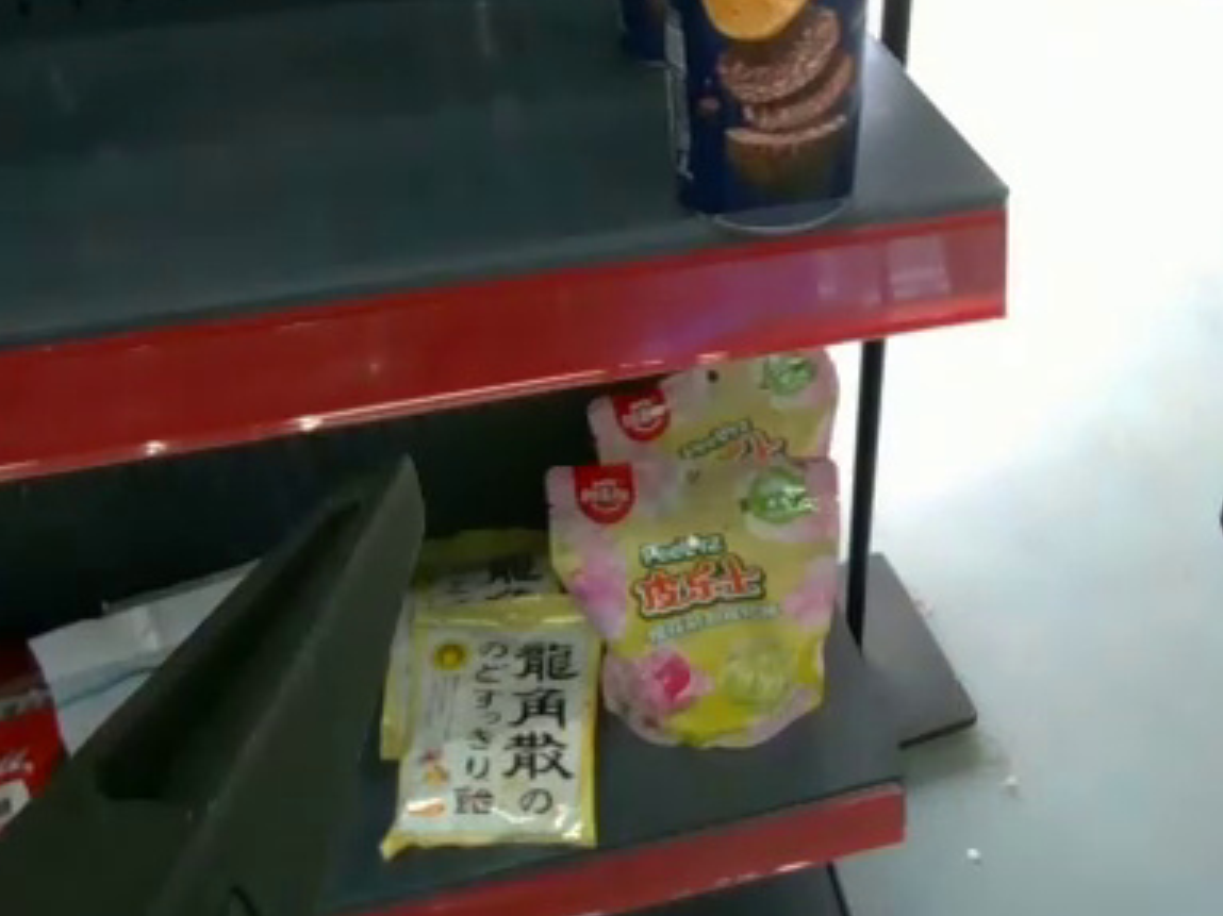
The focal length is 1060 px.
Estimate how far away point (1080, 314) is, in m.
1.889
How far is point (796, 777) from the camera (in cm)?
69.9
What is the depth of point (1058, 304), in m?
1.908
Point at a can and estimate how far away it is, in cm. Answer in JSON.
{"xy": [764, 30], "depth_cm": 31.9}
